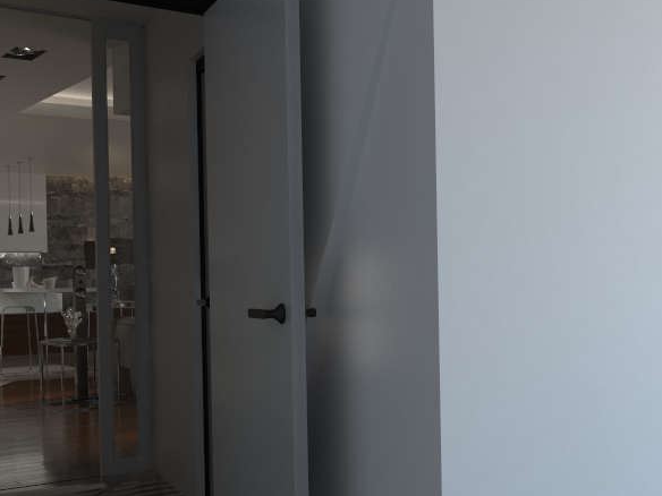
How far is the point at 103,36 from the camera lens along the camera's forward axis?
585 centimetres

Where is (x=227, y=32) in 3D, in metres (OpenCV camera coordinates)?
(-0.33, -0.72, 3.50)

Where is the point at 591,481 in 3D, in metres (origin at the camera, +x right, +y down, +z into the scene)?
(0.67, 0.62, 2.54)

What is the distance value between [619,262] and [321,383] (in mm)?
1074

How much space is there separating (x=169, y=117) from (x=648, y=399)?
3.36 m

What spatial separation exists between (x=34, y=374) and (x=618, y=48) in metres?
10.8

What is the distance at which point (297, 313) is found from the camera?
114 inches

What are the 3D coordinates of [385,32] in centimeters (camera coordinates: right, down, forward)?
(15, -57, 267)

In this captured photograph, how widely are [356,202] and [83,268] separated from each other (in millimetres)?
7163

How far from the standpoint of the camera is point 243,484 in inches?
133

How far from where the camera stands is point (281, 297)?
297 cm

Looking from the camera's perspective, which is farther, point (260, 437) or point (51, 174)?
point (51, 174)

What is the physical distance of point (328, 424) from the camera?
10.3 ft

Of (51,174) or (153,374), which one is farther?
(51,174)

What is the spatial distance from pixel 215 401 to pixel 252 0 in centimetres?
141

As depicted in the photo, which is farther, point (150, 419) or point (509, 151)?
point (150, 419)

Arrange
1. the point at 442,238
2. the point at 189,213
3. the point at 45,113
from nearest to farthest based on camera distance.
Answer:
the point at 442,238, the point at 189,213, the point at 45,113

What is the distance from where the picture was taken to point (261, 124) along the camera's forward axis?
314 centimetres

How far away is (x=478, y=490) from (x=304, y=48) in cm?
148

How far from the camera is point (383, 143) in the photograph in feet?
8.88

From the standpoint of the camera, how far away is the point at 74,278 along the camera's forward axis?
9.64 meters

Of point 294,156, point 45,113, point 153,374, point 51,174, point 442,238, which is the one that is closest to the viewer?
point 442,238

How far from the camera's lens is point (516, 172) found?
8.14 ft
